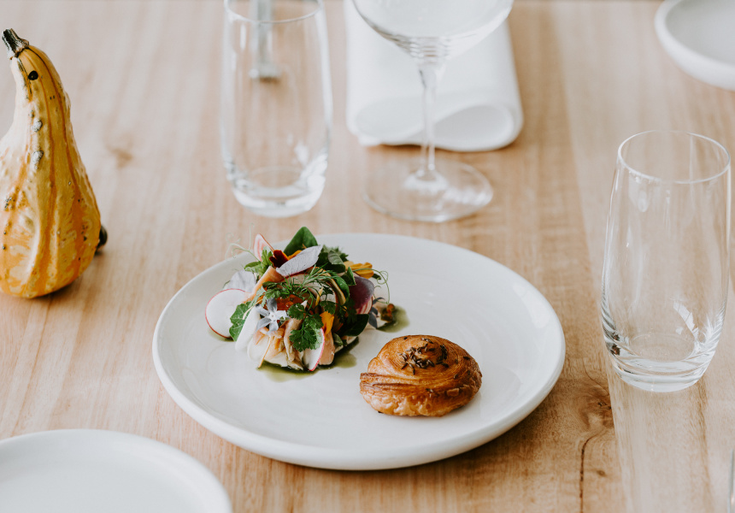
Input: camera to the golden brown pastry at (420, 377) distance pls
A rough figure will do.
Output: The camera is 70 centimetres from the golden brown pastry at (420, 377).
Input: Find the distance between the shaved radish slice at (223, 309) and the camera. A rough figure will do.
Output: 78 centimetres.
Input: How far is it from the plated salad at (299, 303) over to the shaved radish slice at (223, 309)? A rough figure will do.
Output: I'd say 6 centimetres.
